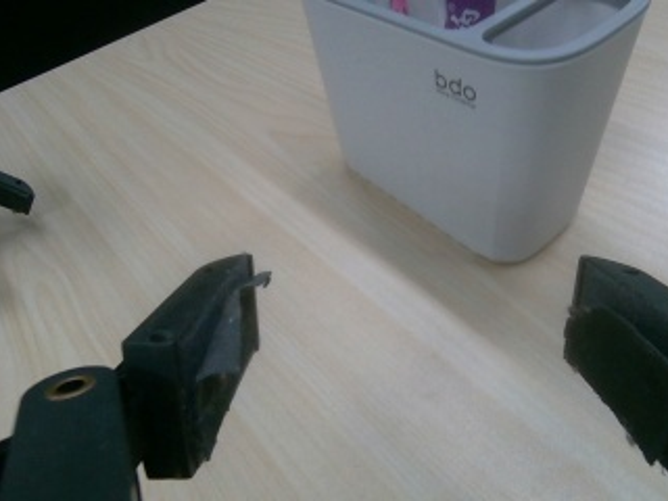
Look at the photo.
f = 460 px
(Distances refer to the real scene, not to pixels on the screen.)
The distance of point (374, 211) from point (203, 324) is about 20 centimeters.
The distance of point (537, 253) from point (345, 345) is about 11 centimeters.
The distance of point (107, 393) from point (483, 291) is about 19 centimeters.
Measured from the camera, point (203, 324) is 8 centimeters away.
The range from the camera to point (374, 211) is 27 centimeters.
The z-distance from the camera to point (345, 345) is 22 centimeters.
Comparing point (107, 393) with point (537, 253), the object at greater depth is point (537, 253).
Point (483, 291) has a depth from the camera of 22 centimeters.
